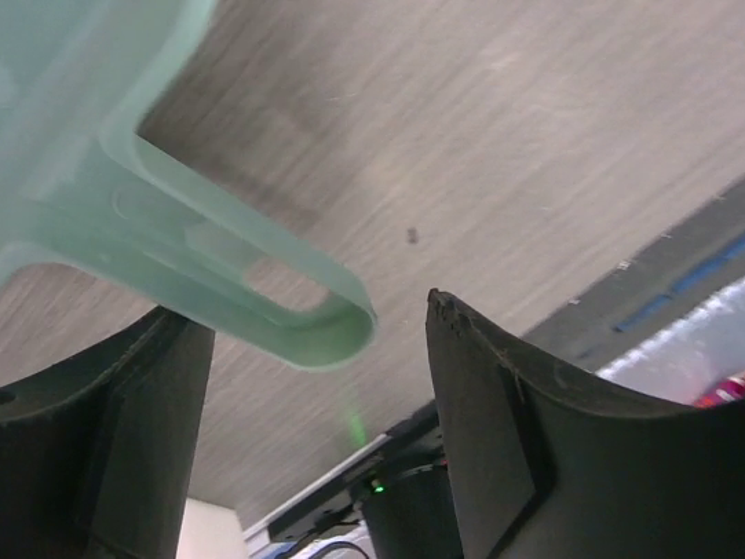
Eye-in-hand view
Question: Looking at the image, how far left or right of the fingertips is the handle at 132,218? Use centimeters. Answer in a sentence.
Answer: Measured left/right from the fingertips, the handle at 132,218 sits 3.9 centimeters left.

